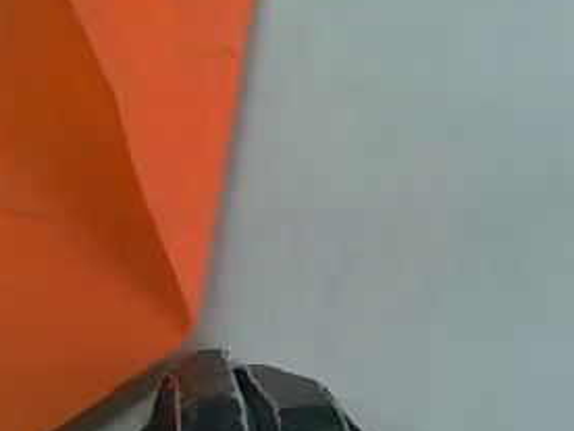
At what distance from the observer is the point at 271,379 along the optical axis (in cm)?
8.4

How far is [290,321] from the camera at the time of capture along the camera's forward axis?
0.110m

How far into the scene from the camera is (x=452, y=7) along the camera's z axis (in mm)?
137

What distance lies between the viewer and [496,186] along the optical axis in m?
0.123

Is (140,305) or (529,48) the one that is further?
(529,48)

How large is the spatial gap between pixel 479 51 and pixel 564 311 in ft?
0.142

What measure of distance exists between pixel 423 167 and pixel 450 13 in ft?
0.095

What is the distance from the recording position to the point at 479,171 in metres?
0.124

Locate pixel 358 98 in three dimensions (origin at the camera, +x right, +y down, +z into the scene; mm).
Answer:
(10, -17, 127)

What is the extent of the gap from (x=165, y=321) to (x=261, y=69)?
0.043 metres

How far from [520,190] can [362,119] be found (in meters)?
0.025

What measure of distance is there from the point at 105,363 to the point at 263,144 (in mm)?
40

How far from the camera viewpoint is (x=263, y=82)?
0.125 m

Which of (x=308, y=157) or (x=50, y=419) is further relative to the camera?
(x=308, y=157)

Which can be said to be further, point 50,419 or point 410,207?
point 410,207

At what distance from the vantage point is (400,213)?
0.119 metres

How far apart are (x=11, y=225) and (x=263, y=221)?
0.113ft

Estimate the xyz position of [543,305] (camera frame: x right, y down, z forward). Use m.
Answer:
(0.035, 0.012, 0.116)

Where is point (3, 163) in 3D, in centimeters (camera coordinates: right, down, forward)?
(-3.9, -0.7, 10.9)

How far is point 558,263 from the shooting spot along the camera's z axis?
0.119m

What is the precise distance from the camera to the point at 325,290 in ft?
0.369
